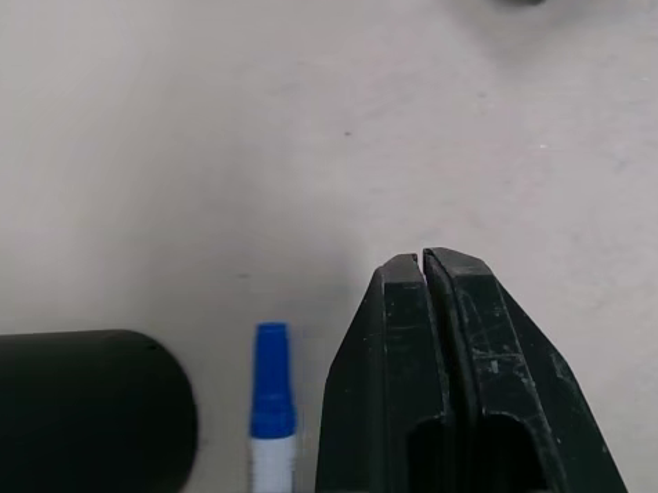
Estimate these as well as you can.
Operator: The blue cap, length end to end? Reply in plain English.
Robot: Around 2.8 centimeters long.
